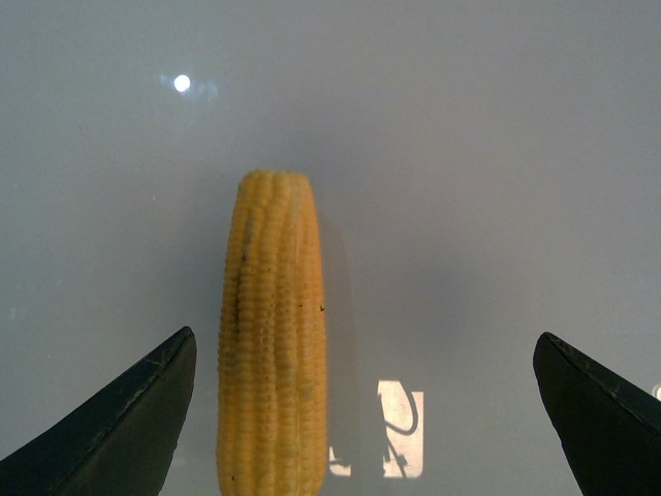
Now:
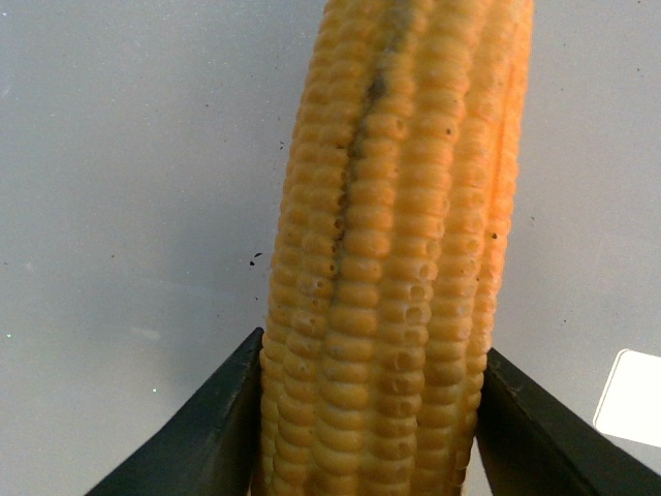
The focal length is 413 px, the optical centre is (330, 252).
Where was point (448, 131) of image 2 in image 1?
[269, 269]
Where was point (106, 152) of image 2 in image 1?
[137, 305]
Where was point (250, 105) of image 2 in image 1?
[205, 266]
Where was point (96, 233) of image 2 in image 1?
[136, 348]
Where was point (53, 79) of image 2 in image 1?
[107, 275]
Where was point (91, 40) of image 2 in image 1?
[123, 253]
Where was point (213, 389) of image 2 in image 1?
on the gripper
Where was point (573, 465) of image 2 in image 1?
on the gripper
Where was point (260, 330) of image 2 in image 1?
on the gripper
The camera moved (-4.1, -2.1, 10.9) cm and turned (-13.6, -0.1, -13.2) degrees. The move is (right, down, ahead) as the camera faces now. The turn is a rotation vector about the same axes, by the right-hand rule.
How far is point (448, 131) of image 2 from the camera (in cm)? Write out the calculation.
Match in image 1: (269, 269)
Lens distortion: small
Without the rotation = (269, 269) rotated by (13.6, 0.1, 13.2) degrees = (278, 156)
Parallax in x = 278 - 448 = -170 px
Pixels from centre = 278 - 330 = -52 px
Depth = (focal length · move right - pixels from centre · move ahead) / parallax = (413 · (-4.1) - (-52) · 10.9) / (-170) = (-1693.3 - (-566.8)) / (-170) = -1126.5 / (-170) = 6.6 cm
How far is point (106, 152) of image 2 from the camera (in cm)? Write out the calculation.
Match in image 1: (137, 305)
Lens distortion: small
Without the rotation = (137, 305) rotated by (13.6, 0.1, 13.2) degrees = (140, 161)
Parallax in x = 140 - 106 = 34 px
Pixels from centre = 140 - 330 = -190 px
Depth = (focal length · move right - pixels from centre · move ahead) / parallax = (413 · (-4.1) - (-190) · 10.9) / 34 = (-1693.3 - (-2071)) / 34 = 377.7 / 34 = 11.1 cm
